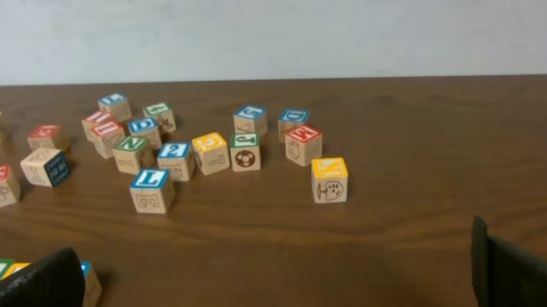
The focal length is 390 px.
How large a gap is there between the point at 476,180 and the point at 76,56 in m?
0.606

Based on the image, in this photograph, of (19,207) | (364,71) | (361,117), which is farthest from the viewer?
(364,71)

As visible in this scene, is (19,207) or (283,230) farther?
(19,207)

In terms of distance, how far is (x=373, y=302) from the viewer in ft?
0.897

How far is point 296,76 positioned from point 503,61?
316 mm

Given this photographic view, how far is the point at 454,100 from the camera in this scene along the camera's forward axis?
0.524 metres

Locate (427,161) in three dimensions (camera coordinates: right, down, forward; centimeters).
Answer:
(16.2, 0.8, 41.0)

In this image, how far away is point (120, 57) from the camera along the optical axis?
62.0cm

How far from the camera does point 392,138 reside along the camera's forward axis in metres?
0.453

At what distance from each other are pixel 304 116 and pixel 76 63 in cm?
42.3

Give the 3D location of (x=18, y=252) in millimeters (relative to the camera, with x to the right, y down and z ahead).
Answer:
(-219, 85, 331)

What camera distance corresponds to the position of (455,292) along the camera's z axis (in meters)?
0.277

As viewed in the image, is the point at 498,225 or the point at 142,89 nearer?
the point at 498,225

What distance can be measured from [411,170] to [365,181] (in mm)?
52

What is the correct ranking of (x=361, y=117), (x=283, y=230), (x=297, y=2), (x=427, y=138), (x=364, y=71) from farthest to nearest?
1. (x=364, y=71)
2. (x=297, y=2)
3. (x=361, y=117)
4. (x=427, y=138)
5. (x=283, y=230)

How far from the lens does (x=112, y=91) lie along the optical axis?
61.6 cm

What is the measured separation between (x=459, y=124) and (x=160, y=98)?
1.368 feet

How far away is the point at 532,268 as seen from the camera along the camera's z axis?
7.6 cm

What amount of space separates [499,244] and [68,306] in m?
0.097

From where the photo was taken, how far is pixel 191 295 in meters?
0.287

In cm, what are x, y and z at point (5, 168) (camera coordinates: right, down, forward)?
(-27.3, 1.5, 38.8)

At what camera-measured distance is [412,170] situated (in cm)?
39.8

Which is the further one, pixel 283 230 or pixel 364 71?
pixel 364 71
